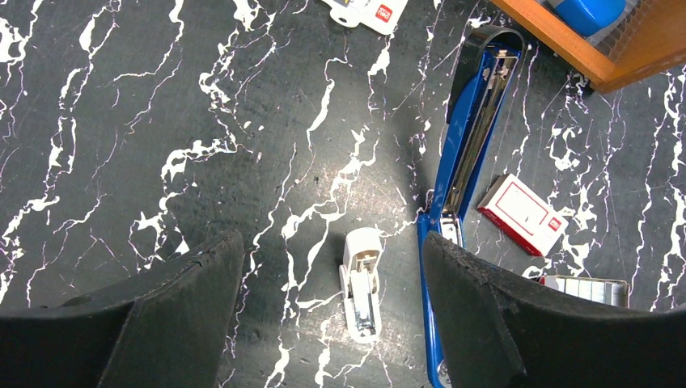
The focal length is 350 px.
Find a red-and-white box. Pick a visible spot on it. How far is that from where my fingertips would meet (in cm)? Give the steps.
Where the fingertips would meet: at (331, 239), depth ≈ 14.9 cm
Red-and-white box: at (513, 206), depth ≈ 29.4 cm
Forward = object depth - fingertip depth = 29.4 - 14.9 = 14.5 cm
Right of the fingertips ≈ 15.2 cm
Down from the fingertips ≈ -1.0 cm
Distance = √(forward² + right² + down²) = √(14.5² + 15.2² + (-1.0)²) = 21.0 cm
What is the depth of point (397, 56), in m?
0.307
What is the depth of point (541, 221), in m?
0.296
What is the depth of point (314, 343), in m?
0.285
